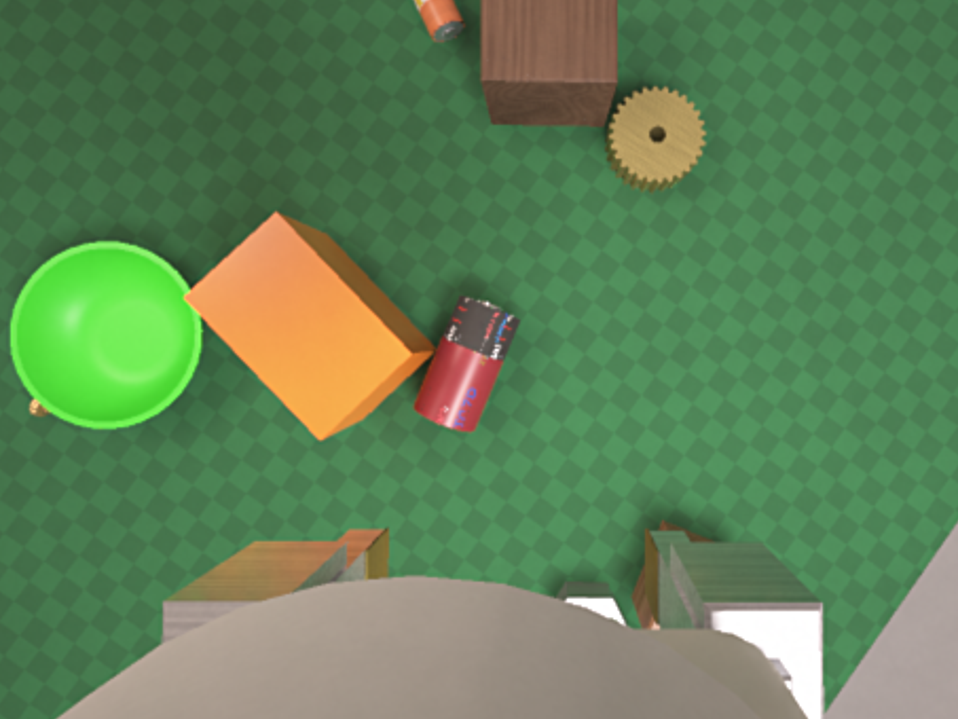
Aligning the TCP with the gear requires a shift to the right.
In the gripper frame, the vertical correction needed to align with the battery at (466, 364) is 4.1 centimetres up.
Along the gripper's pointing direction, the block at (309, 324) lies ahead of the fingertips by 11.4 centimetres.
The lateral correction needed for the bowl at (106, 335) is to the left.
